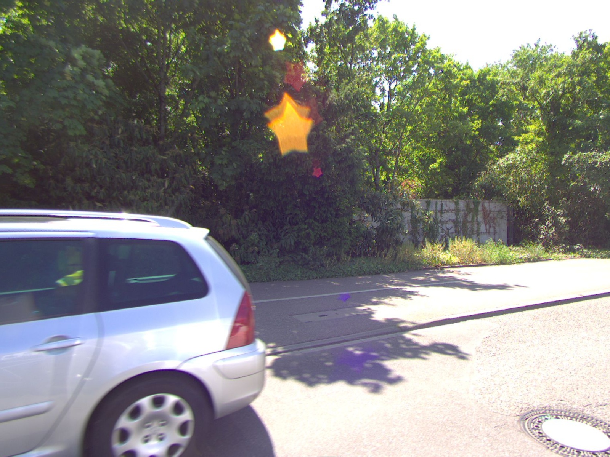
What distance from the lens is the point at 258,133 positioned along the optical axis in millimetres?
9095

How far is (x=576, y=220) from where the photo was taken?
18796 mm

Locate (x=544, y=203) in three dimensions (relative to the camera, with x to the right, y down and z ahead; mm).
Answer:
(11216, -1121, 16803)

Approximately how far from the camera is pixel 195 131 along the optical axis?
34.9 ft

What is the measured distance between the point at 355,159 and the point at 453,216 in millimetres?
11168

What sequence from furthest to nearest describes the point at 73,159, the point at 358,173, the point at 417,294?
the point at 358,173, the point at 73,159, the point at 417,294

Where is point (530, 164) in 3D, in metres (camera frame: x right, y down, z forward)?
(13.38, -3.64, 21.37)

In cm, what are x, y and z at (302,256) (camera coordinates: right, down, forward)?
(-2, 20, 276)

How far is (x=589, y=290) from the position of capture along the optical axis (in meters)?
7.74

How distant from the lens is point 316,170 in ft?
32.6

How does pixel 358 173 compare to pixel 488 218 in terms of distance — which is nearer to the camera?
pixel 358 173

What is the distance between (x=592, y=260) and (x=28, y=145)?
17026 millimetres

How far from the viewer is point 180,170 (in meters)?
9.32

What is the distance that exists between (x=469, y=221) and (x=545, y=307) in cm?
1432

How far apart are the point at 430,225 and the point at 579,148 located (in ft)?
26.4

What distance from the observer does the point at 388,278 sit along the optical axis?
861 cm

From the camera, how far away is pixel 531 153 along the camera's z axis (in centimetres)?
2029

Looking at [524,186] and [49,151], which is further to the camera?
[524,186]

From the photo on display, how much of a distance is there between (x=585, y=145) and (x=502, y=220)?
515 centimetres

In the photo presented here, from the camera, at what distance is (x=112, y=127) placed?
879cm

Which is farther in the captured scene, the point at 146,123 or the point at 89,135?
the point at 146,123

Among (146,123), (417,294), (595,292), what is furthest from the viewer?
(146,123)

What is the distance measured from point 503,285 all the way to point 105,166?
29.0ft
